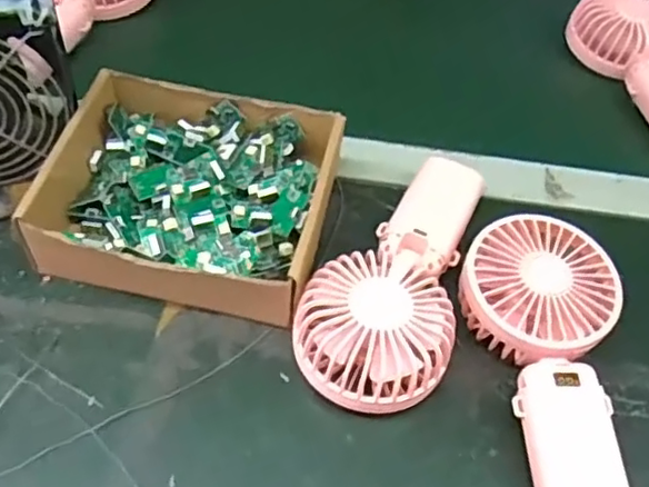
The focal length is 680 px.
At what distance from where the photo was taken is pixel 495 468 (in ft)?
1.186

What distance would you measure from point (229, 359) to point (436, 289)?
0.413 feet

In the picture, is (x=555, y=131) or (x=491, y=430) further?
(x=555, y=131)

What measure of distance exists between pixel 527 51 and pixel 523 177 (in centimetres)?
27.6

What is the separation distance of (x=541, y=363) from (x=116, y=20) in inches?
17.59

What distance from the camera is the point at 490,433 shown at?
1.234 feet

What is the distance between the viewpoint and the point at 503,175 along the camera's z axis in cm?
48.9

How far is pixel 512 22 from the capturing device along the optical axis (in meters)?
0.717

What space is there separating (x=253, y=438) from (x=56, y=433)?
0.103 meters

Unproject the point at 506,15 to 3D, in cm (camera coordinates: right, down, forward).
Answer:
(19.3, -24.3, 72.0)

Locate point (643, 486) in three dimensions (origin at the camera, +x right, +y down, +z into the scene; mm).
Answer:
(171, 130, 363)

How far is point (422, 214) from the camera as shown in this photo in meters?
0.428

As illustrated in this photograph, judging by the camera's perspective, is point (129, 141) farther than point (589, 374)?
Yes

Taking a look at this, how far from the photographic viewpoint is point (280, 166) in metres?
0.444

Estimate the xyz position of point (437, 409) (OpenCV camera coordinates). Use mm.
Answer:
(63, 93, 381)

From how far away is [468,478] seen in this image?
358mm

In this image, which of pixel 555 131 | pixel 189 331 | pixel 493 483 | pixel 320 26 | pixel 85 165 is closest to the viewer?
pixel 493 483

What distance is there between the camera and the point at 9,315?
0.393 metres

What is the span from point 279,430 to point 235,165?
6.82 inches

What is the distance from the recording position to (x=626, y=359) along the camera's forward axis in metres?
0.406

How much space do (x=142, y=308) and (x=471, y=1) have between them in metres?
0.535

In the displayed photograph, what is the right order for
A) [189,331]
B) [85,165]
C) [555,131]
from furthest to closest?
1. [555,131]
2. [85,165]
3. [189,331]

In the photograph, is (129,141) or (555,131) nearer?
(129,141)
